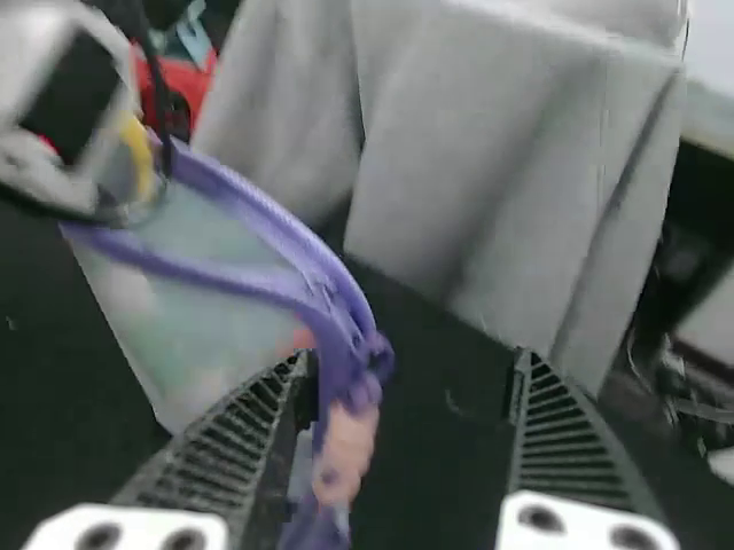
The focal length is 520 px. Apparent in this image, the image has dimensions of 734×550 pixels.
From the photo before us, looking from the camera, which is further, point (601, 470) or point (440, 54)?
point (440, 54)

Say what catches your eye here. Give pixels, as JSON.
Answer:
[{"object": "zip", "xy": [340, 312]}]

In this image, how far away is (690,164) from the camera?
3.732ft

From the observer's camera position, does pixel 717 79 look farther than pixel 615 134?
Yes

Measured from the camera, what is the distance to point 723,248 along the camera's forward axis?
3.933ft

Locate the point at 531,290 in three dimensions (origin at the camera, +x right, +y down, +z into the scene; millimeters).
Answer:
(186, 21, 566)

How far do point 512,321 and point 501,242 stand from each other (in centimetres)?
9.6

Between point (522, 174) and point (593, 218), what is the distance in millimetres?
80

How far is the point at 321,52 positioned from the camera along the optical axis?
517mm

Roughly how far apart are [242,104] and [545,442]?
1.679ft

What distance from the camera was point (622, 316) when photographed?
0.550m

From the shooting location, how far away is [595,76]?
1.460 ft

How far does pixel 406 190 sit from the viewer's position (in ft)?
1.860

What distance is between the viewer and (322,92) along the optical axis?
0.539 meters

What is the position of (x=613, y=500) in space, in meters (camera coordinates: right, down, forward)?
(0.039, 0.036, 0.081)

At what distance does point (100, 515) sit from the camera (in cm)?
7.4

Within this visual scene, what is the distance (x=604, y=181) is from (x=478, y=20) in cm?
18.4

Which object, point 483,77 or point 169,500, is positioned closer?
point 169,500
